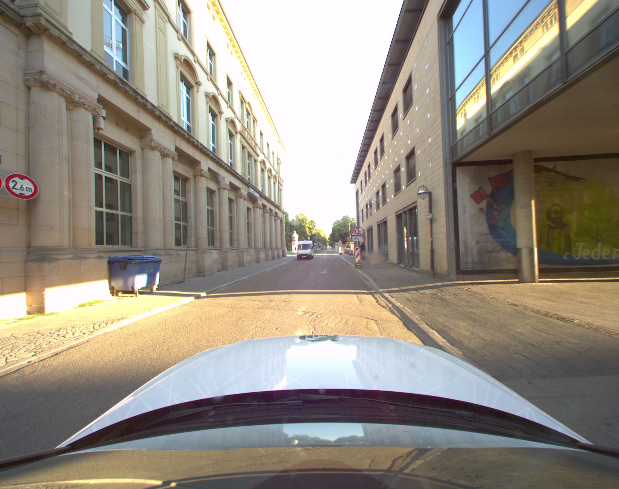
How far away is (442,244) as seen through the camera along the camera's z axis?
8813 millimetres

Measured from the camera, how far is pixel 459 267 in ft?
27.2

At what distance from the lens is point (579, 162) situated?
805cm

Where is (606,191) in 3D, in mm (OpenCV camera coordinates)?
(10302, -1802, 7962)

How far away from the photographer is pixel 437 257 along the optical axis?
30.2 ft

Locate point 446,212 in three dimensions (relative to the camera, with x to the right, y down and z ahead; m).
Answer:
(4.97, -1.14, 8.49)

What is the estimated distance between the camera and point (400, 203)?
13922 millimetres

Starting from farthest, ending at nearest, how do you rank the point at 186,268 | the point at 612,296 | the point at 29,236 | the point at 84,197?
the point at 186,268 → the point at 84,197 → the point at 29,236 → the point at 612,296

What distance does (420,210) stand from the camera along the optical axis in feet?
35.4

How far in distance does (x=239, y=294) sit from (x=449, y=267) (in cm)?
753

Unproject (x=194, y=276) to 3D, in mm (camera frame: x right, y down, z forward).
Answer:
(-6184, 1691, 13017)

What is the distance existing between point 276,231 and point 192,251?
798 inches

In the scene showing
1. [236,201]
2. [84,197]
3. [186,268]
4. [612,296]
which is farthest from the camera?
[236,201]

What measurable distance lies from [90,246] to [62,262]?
94 cm

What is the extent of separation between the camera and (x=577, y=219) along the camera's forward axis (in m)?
8.01

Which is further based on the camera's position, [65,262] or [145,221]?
[145,221]

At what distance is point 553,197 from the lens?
808 cm

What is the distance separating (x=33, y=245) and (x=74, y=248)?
75cm

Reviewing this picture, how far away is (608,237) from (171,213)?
55.0 feet

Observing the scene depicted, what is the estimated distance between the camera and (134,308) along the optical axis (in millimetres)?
6627

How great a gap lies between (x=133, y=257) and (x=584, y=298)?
40.5 ft

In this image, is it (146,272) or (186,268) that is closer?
(146,272)
